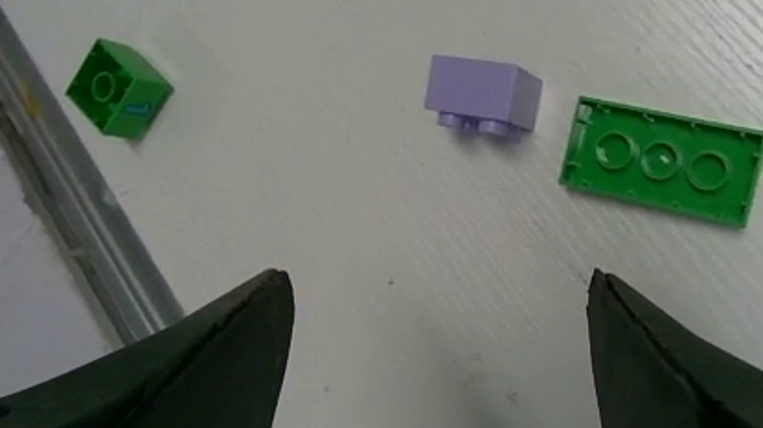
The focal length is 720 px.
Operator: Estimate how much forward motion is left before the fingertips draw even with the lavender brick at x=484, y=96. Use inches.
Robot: The axial distance from the jaws to the lavender brick at x=484, y=96 is 4.0 in.
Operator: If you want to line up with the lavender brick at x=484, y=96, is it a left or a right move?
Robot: For alignment with the lavender brick at x=484, y=96, the direction of travel is right.
